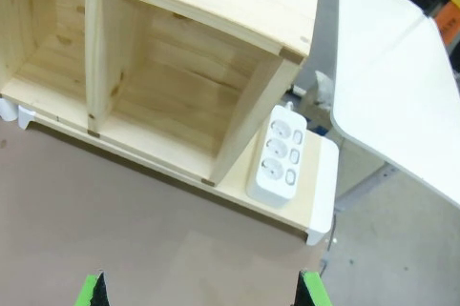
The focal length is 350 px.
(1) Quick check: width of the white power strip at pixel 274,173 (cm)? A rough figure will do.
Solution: That'd be about 8 centimetres.
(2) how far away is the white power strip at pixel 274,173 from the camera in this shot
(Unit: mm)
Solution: Around 520 millimetres.
